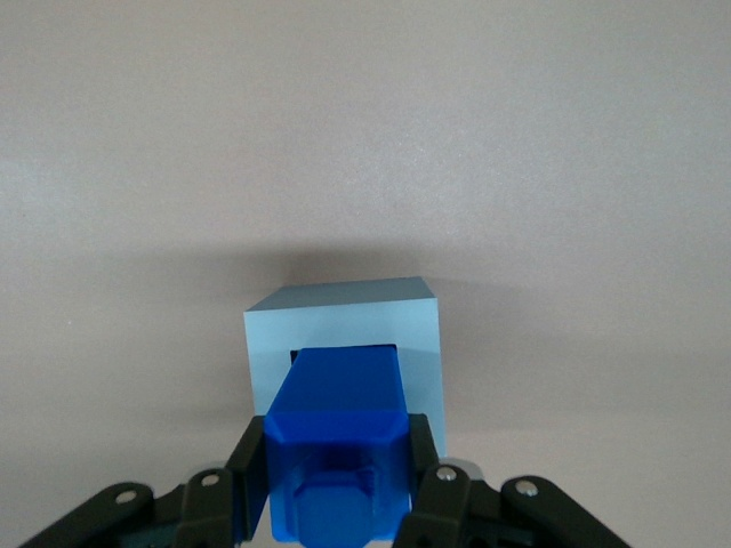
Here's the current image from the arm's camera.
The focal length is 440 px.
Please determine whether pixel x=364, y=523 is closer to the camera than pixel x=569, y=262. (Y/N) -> Y
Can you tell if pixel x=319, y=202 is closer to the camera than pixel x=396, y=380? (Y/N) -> N
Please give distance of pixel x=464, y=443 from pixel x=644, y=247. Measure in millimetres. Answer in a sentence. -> Pixel x=464, y=443 and pixel x=644, y=247 sit about 172 mm from each other.
